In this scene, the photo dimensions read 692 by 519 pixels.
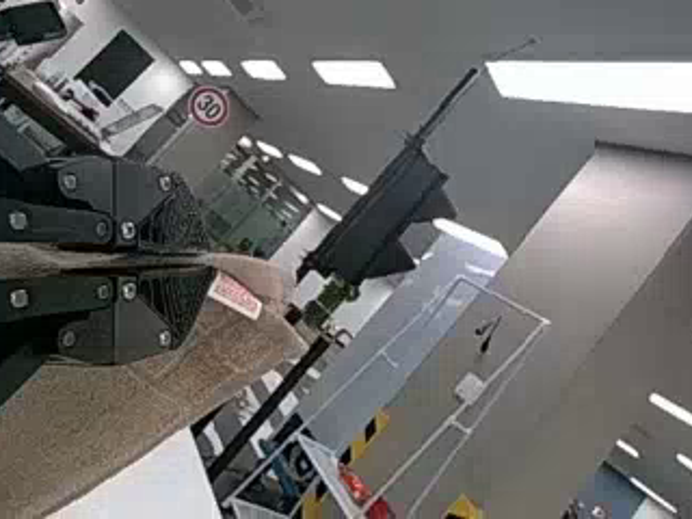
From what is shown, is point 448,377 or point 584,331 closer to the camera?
point 584,331

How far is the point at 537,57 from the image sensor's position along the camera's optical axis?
2490 mm

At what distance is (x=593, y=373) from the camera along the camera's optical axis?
200.3cm

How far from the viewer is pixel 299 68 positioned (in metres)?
5.564

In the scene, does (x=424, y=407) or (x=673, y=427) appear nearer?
(x=424, y=407)

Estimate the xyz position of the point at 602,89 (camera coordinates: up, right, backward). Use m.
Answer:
(0.829, 1.251, -2.214)

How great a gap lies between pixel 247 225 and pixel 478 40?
24.129 ft

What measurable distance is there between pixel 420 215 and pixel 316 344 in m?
0.817

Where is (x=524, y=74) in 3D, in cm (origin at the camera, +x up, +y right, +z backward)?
(103.5, 99.9, -256.5)

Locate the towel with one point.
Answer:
[120, 422]

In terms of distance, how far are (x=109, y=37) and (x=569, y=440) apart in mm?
8734

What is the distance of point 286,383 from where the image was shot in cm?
226.8

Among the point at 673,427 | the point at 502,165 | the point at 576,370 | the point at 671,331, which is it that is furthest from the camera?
the point at 673,427

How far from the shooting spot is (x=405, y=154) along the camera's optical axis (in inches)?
90.62

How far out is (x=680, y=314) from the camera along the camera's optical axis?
2.231 m

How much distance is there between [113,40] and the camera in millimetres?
7825

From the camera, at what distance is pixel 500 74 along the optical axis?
2719 millimetres

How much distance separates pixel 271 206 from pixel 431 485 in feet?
26.620
